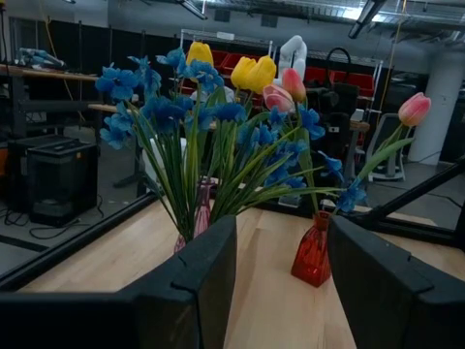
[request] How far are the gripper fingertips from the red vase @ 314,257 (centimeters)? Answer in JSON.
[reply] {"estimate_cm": 42.3}
